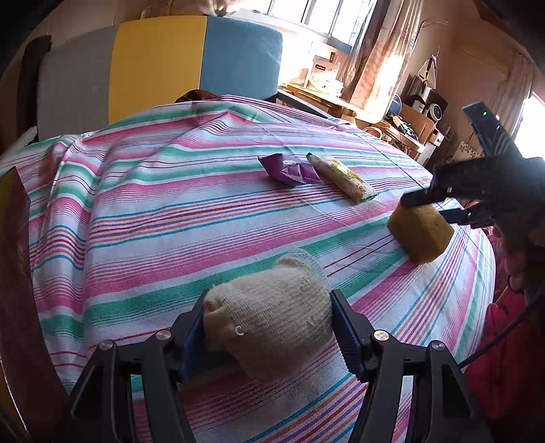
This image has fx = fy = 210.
What's nearer the camera in this picture, the spot at pixel (166, 334) or the spot at pixel (341, 356)? Answer: the spot at pixel (166, 334)
Camera distance of the spot at pixel (118, 252)? Answer: approx. 12.0 cm
What's the depth to the spot at pixel (223, 371)? Answer: approx. 9.3 cm
distance from the spot at pixel (223, 371) to the spot at pixel (178, 207)? Answer: approx. 13.4 cm
Check whether the distance from the camera to the spot at pixel (178, 207) is below 20 cm. Answer: yes
What's farther from the viewpoint: the spot at pixel (126, 255) or the spot at pixel (192, 177)? Answer: the spot at pixel (192, 177)
